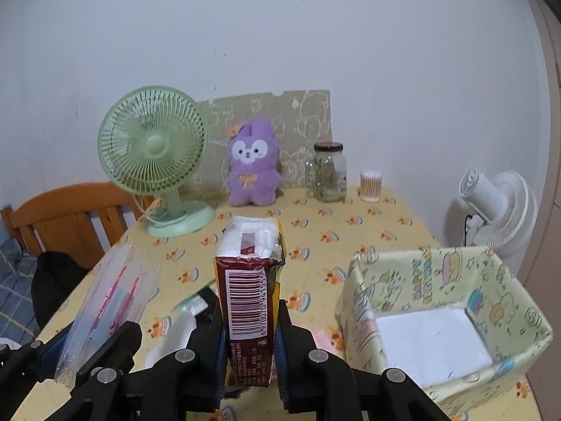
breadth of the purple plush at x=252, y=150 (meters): 0.122
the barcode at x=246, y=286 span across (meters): 0.014
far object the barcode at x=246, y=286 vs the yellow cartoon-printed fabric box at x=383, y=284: yellow cartoon-printed fabric box
